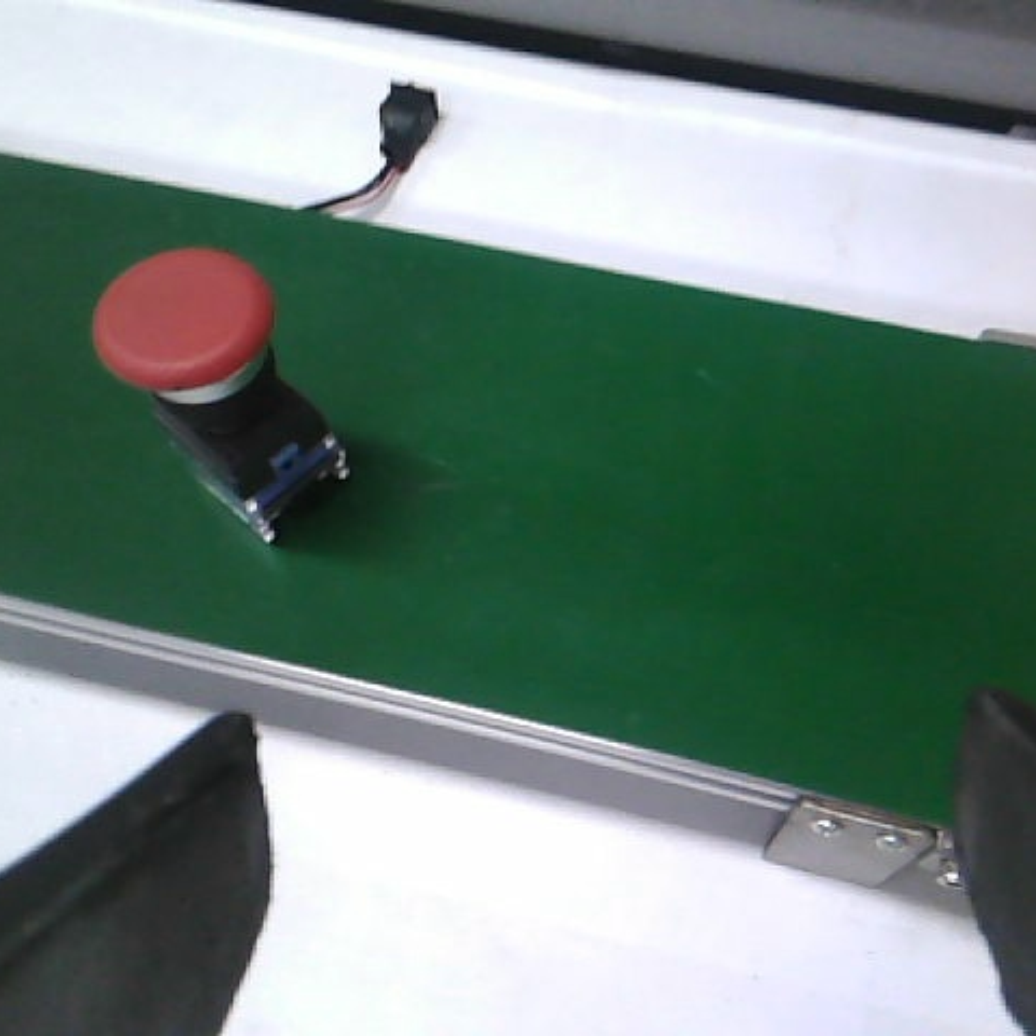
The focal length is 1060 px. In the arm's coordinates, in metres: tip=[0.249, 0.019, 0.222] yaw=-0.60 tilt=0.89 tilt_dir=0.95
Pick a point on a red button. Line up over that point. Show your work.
Red button: at (184, 318)
Spot straight below the gripper: (615, 994)
Offset right in the picture ≈ -0.089 m
Offset up in the picture ≈ 0.115 m
Picture right, in the arm's axes = (cos(yaw), sin(yaw)) = (cos(-0.60), sin(-0.60)) = (0.825, -0.565)
Picture up, in the arm's axes = (-sin(yaw), cos(yaw)) = (0.565, 0.825)
Move = offset right · picture right + offset up · picture up = -0.089 · (0.825, -0.565) + 0.115 · (0.565, 0.825) = (-0.008, 0.145) m
Target = tip + move = (0.249, 0.019) + (-0.008, 0.145) = (0.241, 0.164) m
Distance to move = √((-0.008)² + 0.145²) = 0.145 m
Lined up before the move (within 0.02 m)? 0.145 ≥ 0.02, so no
